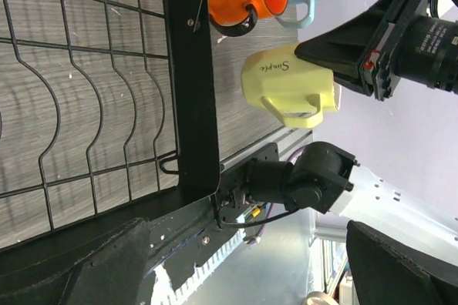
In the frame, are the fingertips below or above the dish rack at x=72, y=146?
below

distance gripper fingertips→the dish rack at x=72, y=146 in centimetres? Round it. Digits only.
16

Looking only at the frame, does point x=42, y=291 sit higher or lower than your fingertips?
lower

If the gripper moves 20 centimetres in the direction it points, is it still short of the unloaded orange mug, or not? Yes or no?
yes

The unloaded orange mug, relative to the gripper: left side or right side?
left

